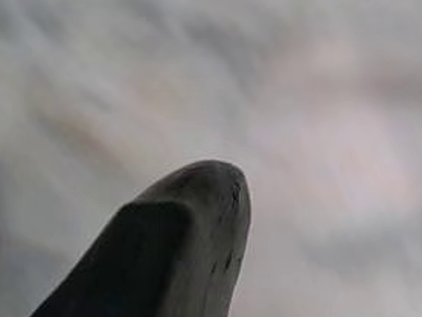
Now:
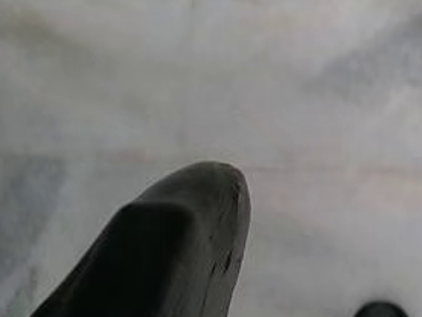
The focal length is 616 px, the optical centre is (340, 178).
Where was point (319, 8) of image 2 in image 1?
[337, 185]
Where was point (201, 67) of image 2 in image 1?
hidden
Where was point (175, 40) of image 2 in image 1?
hidden
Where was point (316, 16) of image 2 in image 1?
[333, 191]
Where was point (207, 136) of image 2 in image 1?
hidden
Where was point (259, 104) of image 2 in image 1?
[263, 256]
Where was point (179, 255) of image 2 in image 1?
on the gripper
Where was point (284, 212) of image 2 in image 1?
out of view
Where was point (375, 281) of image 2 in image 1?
out of view
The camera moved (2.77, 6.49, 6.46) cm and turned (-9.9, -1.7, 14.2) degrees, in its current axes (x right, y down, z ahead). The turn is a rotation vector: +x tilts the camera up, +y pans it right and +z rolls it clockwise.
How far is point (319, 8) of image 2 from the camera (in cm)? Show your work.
Same point in image 1: (337, 185)
Lens distortion: small
With the camera's turn undone = (337, 185) rotated by (9.9, 1.7, -14.2) degrees = (344, 77)
Shift in y = 77 - 8 = 69 px
Pixels from centre = 77 - 178 = -101 px
Depth = (focal length × move down - pixels from centre × move ahead) / shift = (616 × 6.49 - (-101) × 6.46) / 69 = (3997.84 - (-652.46)) / 69 = 4650.3 / 69 = 67.4 cm
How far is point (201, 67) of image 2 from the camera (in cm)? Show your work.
Same point in image 1: hidden, so can't triangulate
Estimated depth ≈ 67.9 cm
